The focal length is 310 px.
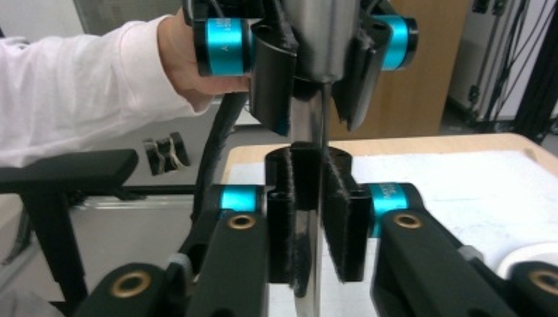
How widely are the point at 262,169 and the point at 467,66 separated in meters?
2.123

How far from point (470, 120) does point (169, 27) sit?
7.583ft

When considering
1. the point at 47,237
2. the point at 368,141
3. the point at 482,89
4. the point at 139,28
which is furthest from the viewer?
the point at 482,89

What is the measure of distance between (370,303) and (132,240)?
1266 mm

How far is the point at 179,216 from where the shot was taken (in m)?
1.431

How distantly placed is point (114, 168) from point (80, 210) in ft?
4.374

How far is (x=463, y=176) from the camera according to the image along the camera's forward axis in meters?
0.482

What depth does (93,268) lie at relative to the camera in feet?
3.872

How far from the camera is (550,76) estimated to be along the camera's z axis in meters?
1.156

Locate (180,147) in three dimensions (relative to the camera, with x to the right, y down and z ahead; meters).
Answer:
(-0.540, -0.061, 1.666)

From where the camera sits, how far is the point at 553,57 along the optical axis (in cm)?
112.5

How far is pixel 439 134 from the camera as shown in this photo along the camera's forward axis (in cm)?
201.9

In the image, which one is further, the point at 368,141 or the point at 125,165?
the point at 368,141

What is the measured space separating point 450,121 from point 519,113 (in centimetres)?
92.2

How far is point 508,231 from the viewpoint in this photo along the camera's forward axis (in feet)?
1.226

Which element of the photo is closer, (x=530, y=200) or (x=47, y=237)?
(x=530, y=200)

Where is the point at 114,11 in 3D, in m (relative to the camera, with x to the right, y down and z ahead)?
(-1.159, -1.030, 2.126)

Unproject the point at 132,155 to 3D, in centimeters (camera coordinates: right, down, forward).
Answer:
(-22.5, -0.4, 46.4)

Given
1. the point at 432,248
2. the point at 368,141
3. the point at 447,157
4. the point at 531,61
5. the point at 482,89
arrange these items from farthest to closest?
the point at 482,89, the point at 531,61, the point at 368,141, the point at 447,157, the point at 432,248

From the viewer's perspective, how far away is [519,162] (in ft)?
1.676

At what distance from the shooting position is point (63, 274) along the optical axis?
1.610ft

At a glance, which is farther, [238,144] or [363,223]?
[238,144]

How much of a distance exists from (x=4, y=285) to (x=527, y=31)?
2.696 meters
